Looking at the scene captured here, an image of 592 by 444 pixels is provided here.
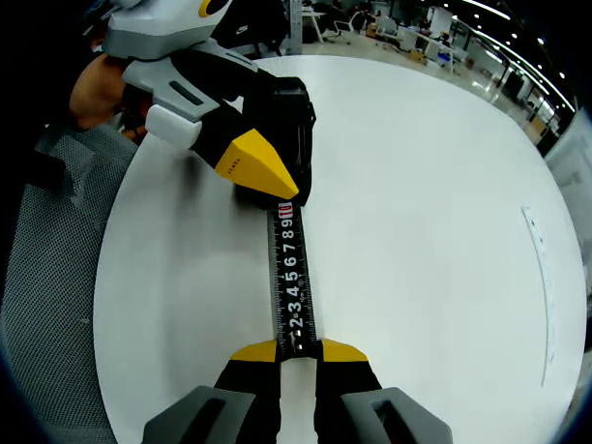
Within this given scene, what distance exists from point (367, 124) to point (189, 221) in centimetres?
20.6

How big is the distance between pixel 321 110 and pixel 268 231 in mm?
161

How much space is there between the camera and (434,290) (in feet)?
0.409

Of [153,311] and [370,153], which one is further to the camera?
[370,153]

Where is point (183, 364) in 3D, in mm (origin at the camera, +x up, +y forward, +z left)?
(-103, 107, 85)

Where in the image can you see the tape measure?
[287, 117]

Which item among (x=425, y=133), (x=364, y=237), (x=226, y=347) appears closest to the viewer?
(x=226, y=347)

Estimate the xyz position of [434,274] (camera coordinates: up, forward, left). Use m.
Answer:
(-0.039, 0.130, -0.109)

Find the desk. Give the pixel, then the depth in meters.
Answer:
[424, 187], 0.165 meters

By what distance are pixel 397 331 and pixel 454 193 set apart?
147 millimetres

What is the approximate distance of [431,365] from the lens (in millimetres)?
99

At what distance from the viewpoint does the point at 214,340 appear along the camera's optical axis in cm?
11.7

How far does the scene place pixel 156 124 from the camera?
84mm

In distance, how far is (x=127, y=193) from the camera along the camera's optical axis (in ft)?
0.585

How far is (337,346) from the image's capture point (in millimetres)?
88

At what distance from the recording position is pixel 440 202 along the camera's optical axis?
6.19 inches

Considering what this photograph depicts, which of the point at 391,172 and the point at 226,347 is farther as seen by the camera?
the point at 391,172

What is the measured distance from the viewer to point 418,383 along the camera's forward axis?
0.309 feet

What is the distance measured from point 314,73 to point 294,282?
31.5cm
